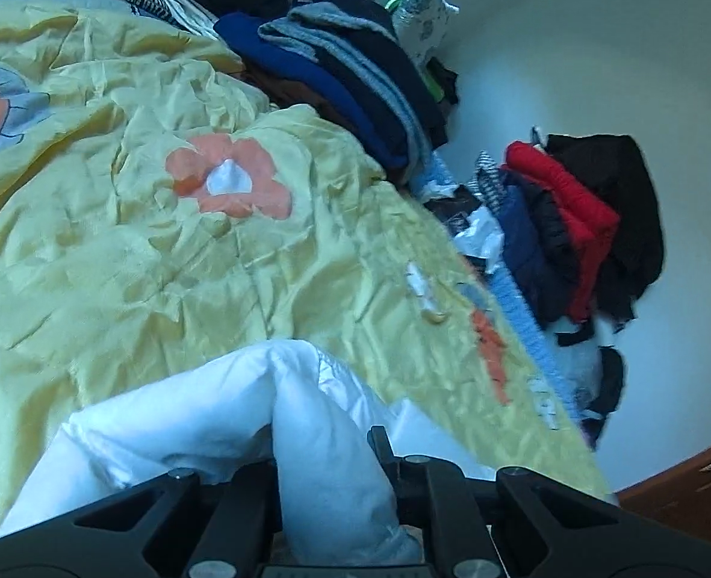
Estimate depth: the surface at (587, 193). 1479 mm
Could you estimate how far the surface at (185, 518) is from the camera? 74 mm
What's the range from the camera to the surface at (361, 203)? 413 mm
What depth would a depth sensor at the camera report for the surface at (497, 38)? 2311 mm
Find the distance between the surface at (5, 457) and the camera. 104 mm
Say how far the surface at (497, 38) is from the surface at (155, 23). 2558 mm
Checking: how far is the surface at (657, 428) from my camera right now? 1821 mm
